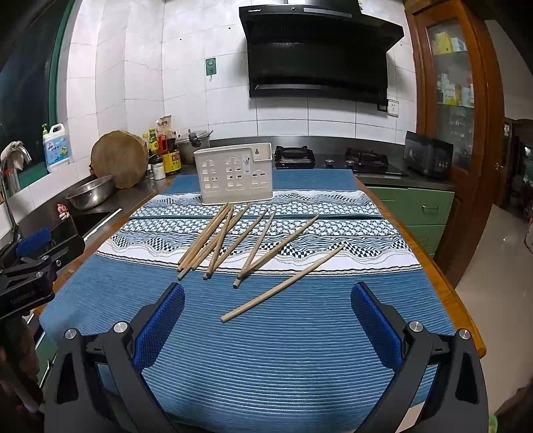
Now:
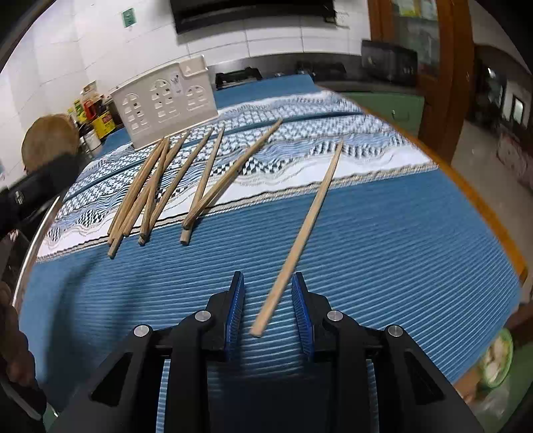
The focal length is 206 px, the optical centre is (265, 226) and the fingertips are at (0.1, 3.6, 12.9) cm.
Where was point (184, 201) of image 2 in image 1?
[239, 260]
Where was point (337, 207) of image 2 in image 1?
[333, 288]
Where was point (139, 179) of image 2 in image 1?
[207, 232]
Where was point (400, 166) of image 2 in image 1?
[389, 266]
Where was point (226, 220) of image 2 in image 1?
[263, 281]
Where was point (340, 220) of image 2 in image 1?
[331, 296]
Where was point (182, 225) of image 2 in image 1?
[236, 276]
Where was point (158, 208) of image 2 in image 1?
[220, 259]
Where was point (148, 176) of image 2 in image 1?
[213, 232]
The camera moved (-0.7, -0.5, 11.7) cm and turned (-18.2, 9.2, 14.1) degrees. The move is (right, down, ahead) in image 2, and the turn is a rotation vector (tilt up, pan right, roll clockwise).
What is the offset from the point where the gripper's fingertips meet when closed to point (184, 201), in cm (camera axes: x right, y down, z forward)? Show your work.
Same point in image 1: (239, 260)
Lens distortion: too large to triangulate
Estimated depth ≈ 20.6 cm
Right of the camera ≈ -8.6 cm
Down from the camera ≈ -2.7 cm
From the fingertips = (right, down, depth) - fingertips = (-8.6, -2.7, 20.6) - (0.1, 3.6, 12.9) = (-8.7, -6.3, 7.7) cm
Between the fingers? no
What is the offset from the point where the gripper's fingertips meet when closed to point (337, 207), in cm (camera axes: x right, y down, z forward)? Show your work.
Same point in image 1: (333, 288)
Lens distortion: too large to triangulate
Estimated depth ≈ 17.1 cm
Right of the camera ≈ 6.3 cm
Down from the camera ≈ -1.7 cm
From the fingertips = (right, down, depth) - fingertips = (6.3, -1.7, 17.1) - (0.1, 3.6, 12.9) = (6.2, -5.3, 4.2) cm
Between the fingers? no
